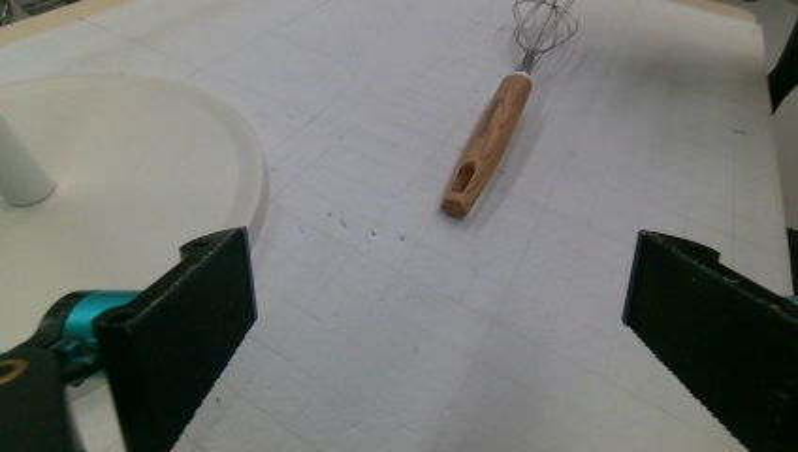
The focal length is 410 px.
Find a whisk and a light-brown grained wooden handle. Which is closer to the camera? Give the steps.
Whisk: at (546, 25), depth: about 39.5 cm
Light-brown grained wooden handle: at (492, 134), depth: about 23.5 cm
Depths: 23.5 < 39.5
Closer: light-brown grained wooden handle
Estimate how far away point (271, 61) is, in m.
0.307
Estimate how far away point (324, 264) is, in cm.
19.1
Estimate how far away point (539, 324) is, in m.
0.180
